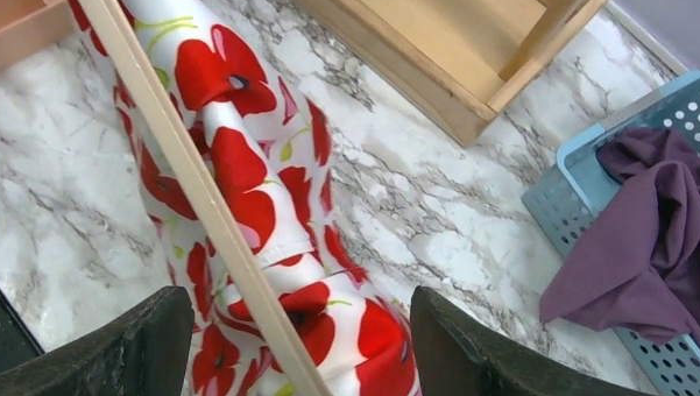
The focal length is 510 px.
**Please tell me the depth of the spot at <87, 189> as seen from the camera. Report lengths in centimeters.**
Its depth is about 45 centimeters.

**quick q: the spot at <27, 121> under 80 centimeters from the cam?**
yes

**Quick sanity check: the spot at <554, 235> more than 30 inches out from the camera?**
no

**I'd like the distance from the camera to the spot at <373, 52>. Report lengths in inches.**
That's 21 inches.

